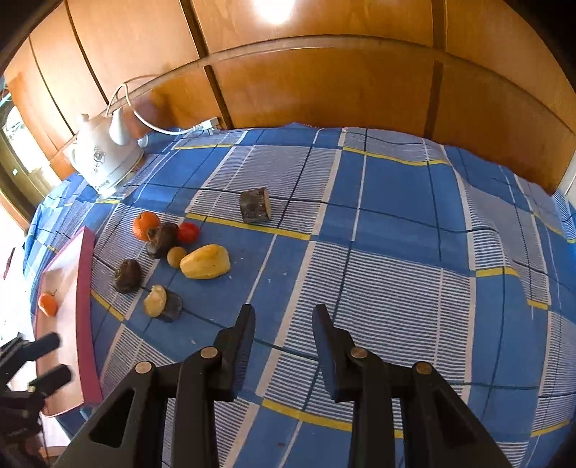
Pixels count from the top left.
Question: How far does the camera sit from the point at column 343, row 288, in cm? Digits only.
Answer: 18.5

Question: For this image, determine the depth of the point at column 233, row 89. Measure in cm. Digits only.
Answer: 32.8

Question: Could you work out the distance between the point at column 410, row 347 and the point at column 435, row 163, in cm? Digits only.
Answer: 24.2

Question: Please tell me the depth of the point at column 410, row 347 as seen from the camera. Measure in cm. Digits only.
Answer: 14.6

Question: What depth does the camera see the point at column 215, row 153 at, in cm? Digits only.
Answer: 34.1

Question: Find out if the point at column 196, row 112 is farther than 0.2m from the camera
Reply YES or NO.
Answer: YES

